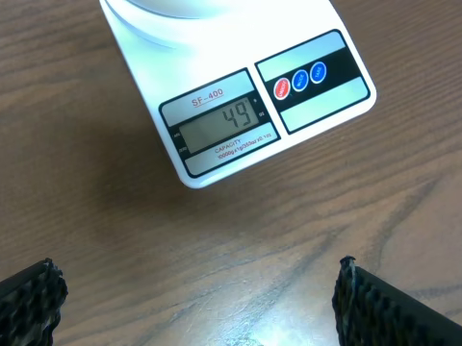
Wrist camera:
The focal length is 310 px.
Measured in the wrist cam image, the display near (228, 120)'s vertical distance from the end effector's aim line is 0.011 m up.
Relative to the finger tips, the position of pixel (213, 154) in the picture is higher.
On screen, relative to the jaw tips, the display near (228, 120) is higher.
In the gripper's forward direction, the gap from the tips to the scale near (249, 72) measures 0.154 m.
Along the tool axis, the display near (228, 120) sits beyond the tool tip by 0.136 m.
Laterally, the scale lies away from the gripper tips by 0.033 m right.
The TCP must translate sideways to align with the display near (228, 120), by 0.018 m right.
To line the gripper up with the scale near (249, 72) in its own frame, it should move 0.033 m right and 0.040 m up.
